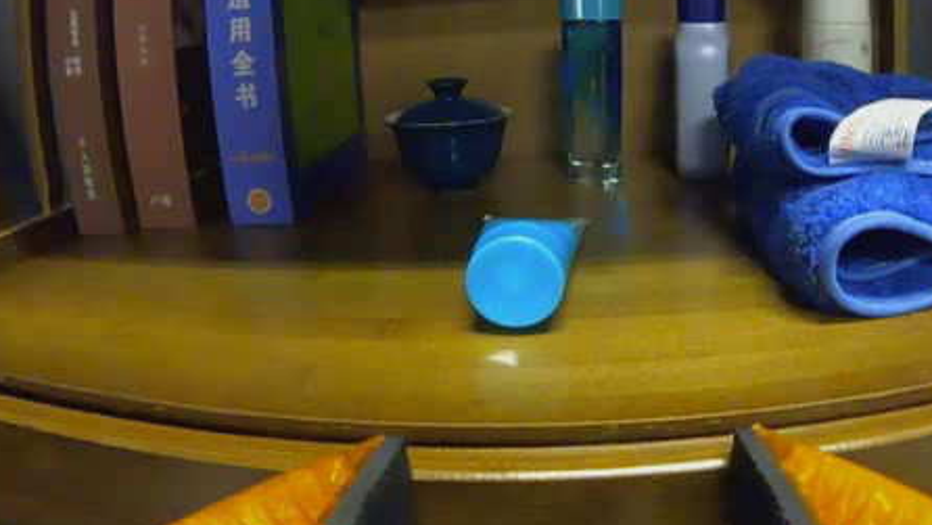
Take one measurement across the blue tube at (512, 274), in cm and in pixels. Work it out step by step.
Real size ≈ 3.2 cm
Edges: (464, 272), (569, 278)
Size in pixels = √((569 − 464)² + (278 − 272)²) = 105 px
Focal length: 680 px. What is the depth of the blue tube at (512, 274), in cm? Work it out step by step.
Depth = focal length × real size / size in pixels = 680 × 3.2 / 105 = 20.7 cm
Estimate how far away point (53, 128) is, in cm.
29.7
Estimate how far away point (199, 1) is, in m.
0.329
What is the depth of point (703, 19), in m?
0.396
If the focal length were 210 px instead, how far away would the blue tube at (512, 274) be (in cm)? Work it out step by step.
Depth = focal length × real size / size in pixels = 210 × 3.2 / 105 = 6.4 cm
